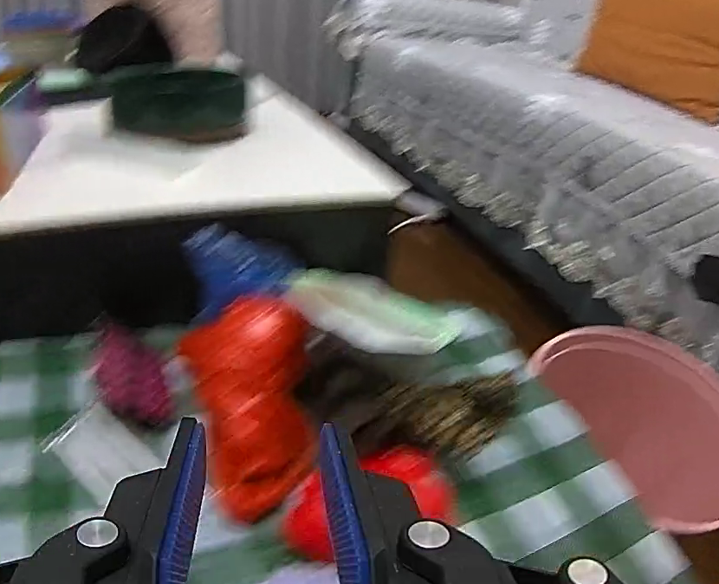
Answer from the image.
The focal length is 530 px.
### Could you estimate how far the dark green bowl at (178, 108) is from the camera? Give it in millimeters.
about 422 mm

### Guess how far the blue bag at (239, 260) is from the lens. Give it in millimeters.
about 329 mm

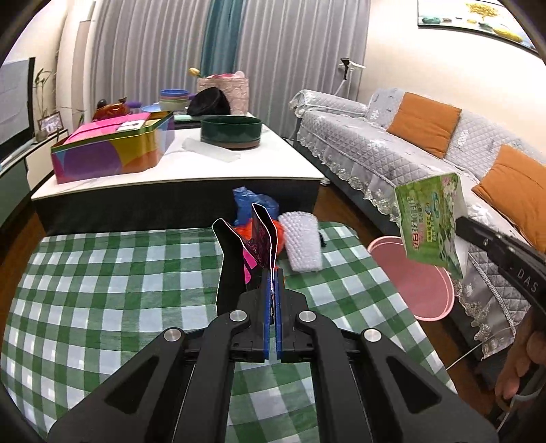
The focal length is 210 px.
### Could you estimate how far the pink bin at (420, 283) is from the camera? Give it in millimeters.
about 444 mm

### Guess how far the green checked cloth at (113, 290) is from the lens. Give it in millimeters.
about 220 mm

